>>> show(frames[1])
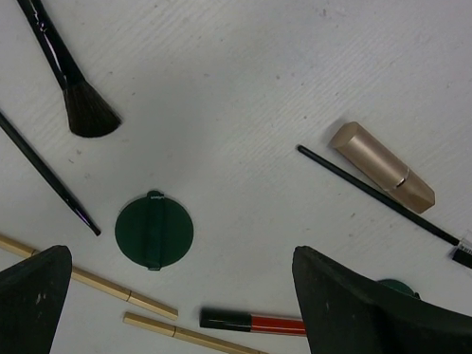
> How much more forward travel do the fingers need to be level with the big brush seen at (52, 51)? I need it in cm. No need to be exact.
12 centimeters
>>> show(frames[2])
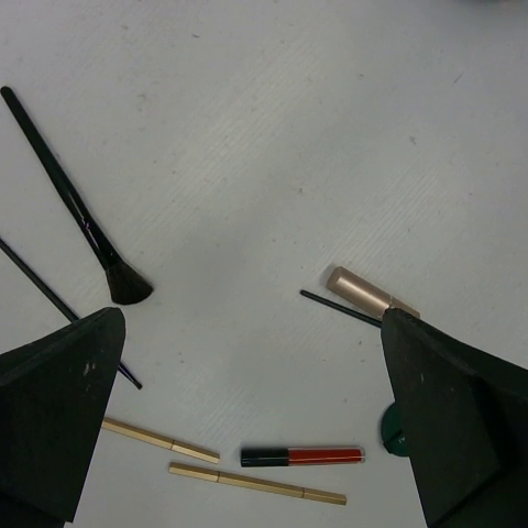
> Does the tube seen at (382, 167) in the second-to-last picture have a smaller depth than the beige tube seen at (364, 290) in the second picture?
yes
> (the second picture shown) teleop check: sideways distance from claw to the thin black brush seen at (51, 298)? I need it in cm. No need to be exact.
left 15 centimeters
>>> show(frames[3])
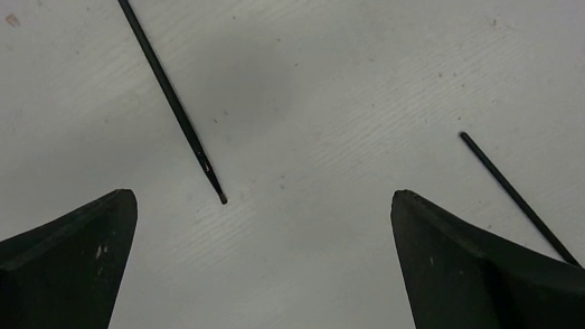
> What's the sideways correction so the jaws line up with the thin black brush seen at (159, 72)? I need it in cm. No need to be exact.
left 6 centimeters
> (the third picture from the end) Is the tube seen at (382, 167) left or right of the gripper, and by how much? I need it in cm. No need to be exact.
right 12 centimeters
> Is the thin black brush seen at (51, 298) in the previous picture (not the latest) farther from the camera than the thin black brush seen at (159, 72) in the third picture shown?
yes
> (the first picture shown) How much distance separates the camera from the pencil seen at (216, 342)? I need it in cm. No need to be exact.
29 centimeters
